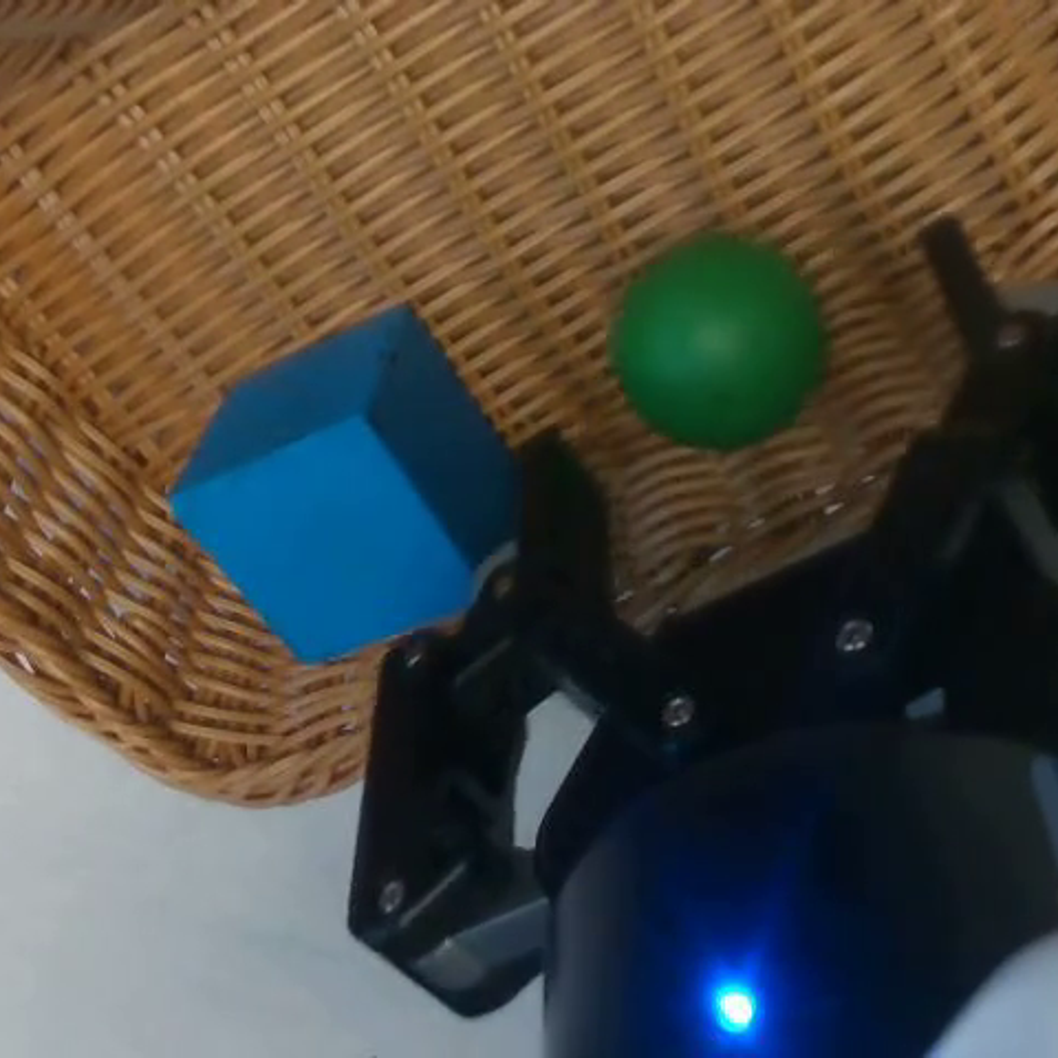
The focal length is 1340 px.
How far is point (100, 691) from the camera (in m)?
0.32
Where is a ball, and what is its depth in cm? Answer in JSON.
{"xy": [717, 340], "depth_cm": 26.5}
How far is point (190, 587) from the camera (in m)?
0.34
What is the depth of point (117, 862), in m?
0.44
